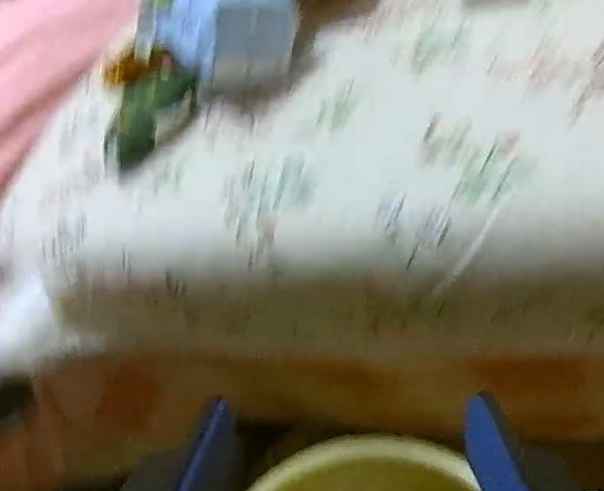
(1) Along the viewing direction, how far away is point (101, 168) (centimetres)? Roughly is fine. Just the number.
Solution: 29
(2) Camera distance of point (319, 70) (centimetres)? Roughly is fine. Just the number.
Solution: 26
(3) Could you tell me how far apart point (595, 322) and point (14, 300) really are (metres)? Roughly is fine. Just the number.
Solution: 0.33
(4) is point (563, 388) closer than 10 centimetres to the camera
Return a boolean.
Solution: false
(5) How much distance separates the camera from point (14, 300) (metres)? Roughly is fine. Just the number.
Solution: 0.31
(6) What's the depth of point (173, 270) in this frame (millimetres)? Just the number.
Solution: 222
